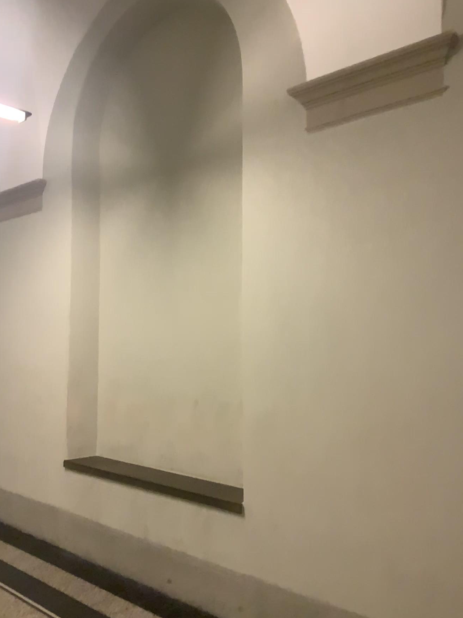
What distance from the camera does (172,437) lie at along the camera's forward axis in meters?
4.10

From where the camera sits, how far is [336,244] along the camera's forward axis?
2974mm

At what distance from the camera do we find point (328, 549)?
2.92 m

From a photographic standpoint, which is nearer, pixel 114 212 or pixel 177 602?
pixel 177 602

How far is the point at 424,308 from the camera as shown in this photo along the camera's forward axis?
265 centimetres

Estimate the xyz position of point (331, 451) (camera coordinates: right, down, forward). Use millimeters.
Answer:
(519, 738, 2942)

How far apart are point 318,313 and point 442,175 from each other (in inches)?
36.4

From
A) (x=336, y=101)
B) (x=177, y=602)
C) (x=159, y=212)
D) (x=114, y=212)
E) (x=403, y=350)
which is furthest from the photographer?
(x=114, y=212)

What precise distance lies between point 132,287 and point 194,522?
1.86 m

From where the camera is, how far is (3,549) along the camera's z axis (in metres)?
4.38

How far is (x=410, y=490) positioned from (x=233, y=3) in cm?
307

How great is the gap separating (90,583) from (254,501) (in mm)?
1447

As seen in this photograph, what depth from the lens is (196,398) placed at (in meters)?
3.96

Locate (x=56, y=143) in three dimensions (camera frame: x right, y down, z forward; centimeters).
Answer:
(-152, -143, 480)

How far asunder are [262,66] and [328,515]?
8.39 ft

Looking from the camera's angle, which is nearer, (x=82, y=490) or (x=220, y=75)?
(x=220, y=75)

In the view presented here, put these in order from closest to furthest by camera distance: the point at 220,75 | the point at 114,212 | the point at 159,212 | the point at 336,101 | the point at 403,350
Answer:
the point at 403,350 → the point at 336,101 → the point at 220,75 → the point at 159,212 → the point at 114,212

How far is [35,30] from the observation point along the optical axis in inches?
180

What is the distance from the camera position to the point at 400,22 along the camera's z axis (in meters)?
2.77

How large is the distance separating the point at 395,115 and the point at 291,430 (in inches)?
68.0

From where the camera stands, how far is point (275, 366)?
10.5 feet

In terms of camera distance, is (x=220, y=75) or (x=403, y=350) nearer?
(x=403, y=350)

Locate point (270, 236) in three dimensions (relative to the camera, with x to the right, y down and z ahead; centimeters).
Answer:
(23, -42, 323)
